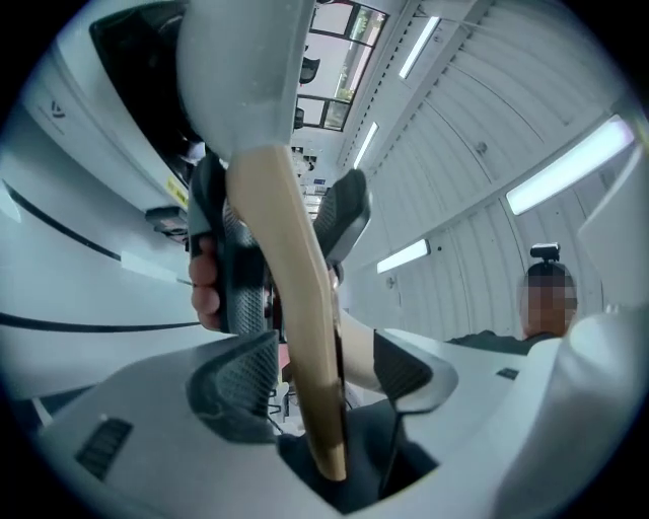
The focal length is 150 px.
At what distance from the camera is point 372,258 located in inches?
120.53

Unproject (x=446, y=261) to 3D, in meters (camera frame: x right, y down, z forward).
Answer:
(1.502, 0.032, 1.605)

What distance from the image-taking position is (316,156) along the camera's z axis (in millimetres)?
3757

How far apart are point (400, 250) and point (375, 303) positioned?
1534 mm

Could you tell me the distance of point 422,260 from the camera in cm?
196.9

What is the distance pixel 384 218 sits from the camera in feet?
9.061

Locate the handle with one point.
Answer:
(299,335)

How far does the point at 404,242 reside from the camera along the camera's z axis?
6.983 ft

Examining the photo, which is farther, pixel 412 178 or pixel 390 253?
pixel 390 253

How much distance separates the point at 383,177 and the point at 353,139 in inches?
79.78

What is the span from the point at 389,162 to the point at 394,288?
2.294 metres

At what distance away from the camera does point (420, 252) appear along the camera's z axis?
1654 millimetres

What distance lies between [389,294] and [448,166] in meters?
2.218

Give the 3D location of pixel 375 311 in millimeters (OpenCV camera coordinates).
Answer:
(1093, 1153, 3119)

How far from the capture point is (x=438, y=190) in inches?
63.02

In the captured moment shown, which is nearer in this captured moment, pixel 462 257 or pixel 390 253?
pixel 462 257

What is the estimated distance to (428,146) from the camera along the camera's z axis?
160.0 cm

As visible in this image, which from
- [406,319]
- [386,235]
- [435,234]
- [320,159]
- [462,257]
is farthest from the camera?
[320,159]
